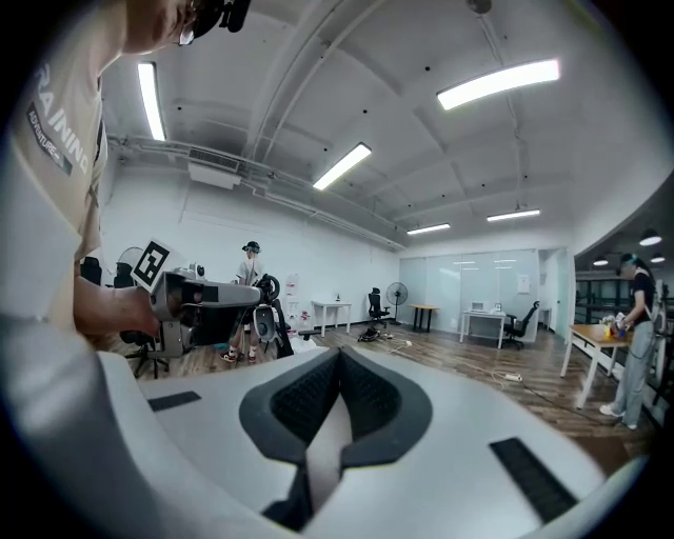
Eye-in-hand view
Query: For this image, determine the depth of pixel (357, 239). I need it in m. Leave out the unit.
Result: 4.75
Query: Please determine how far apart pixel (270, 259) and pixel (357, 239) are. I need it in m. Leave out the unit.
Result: 2.63
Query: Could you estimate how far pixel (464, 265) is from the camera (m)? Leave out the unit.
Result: 3.95
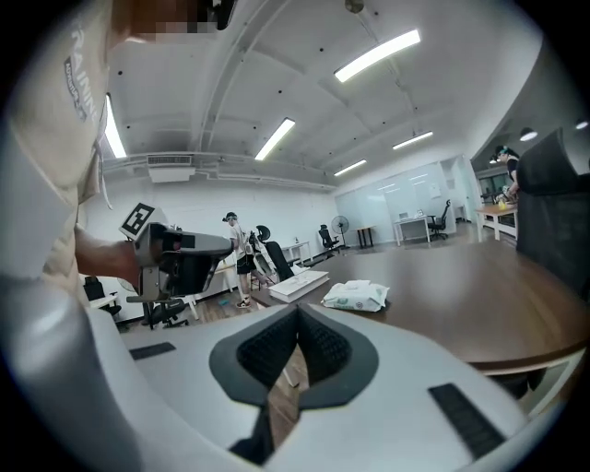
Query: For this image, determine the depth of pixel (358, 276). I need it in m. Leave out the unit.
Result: 0.64
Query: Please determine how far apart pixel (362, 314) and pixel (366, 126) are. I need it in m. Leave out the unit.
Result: 5.00
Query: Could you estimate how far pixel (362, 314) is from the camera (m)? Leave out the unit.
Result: 0.35
